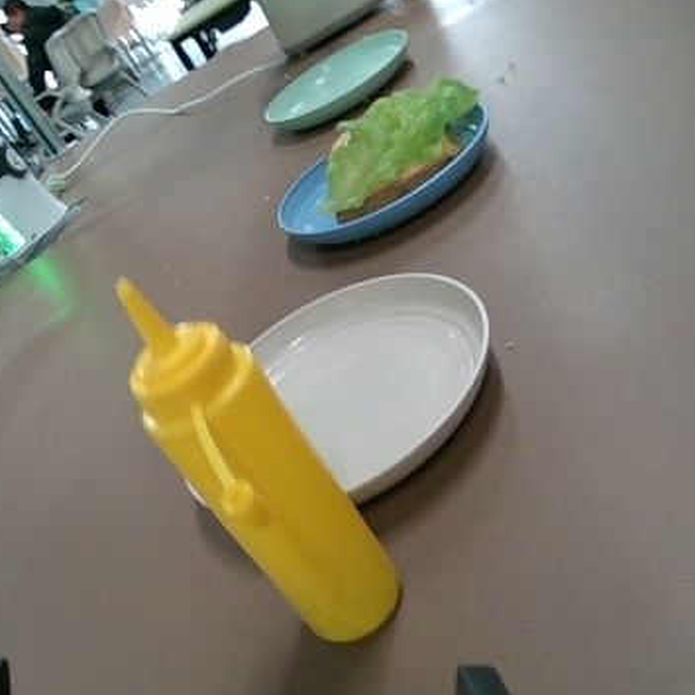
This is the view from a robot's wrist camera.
Seen from the camera, does the yellow bottle have to move closer or farther to get over to the lettuce leaf?
Answer:
Farther
Is the yellow bottle less than 3 inches in width?
Answer:
Yes
The yellow bottle won't move. To reach it, does the lettuce leaf go up or down in the image?
Answer:
Down
If the robot picked up the lettuce leaf, would it need to carry it left or right to reach the yellow bottle?
Answer:
Left
